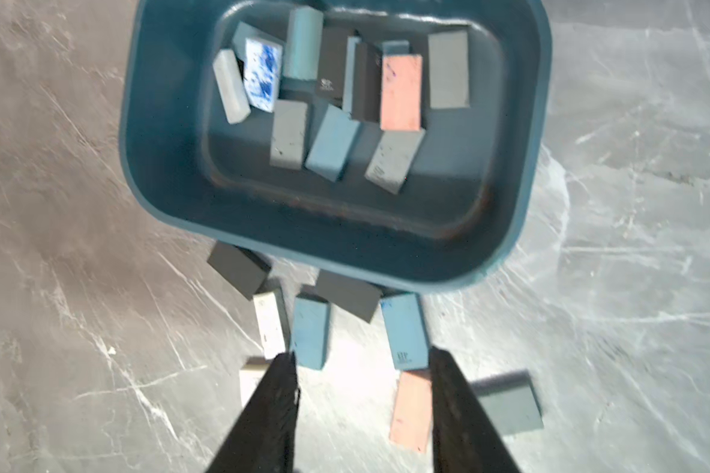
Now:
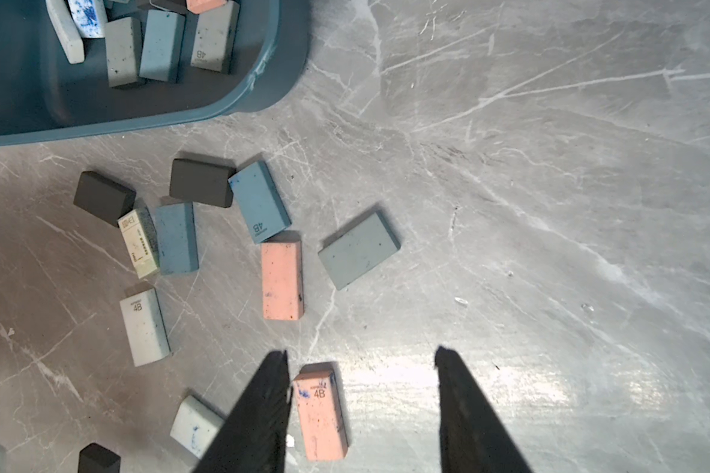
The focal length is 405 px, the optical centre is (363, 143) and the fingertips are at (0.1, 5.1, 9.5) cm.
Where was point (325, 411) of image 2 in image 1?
out of view
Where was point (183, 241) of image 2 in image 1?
[319, 338]
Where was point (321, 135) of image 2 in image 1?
[484, 286]
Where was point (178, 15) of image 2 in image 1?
[360, 123]
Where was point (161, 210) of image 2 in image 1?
[301, 302]
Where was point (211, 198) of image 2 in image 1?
[356, 309]
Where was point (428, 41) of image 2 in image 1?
[620, 237]
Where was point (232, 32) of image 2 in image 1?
[415, 157]
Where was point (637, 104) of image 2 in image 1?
out of view
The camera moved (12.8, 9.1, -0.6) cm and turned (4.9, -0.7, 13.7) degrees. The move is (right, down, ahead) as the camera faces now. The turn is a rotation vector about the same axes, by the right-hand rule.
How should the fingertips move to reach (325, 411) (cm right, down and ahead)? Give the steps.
Same point in image 1: out of view, so can't triangulate
Estimated depth ≈ 24.2 cm
Right of the camera ≈ -2.2 cm
Down from the camera ≈ 15.0 cm
Offset = (right, down, depth) − fingertips = (-2.2, 15.0, 24.2) − (0.1, 5.1, 9.5) = (-2.3, 9.9, 14.7) cm
Is that point where the fingertips would close? no
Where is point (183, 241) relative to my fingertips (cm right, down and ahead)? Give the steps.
Same point in image 1: (319, 338)
Lens distortion: small
Without the rotation = (319, 338) rotated by (-4.9, 0.7, -13.7) degrees = (376, 387)
Parallax in x = 376 − 183 = 193 px
Pixels from centre = 376 − 363 = 13 px
Depth = (focal length × move right − pixels from centre × move ahead) / parallax = (405 × 12.8 − 13 × (-0.6)) / 193 = (5184 − (-7.8)) / 193 = 5191.8 / 193 = 26.9 cm
Right of the camera ≈ -11.9 cm
Down from the camera ≈ 6.0 cm
Offset = (right, down, depth) − fingertips = (-11.9, 6.0, 26.9) − (0.1, 5.1, 9.5) = (-12.0, 0.9, 17.4) cm
Is that point where the fingertips would close? no
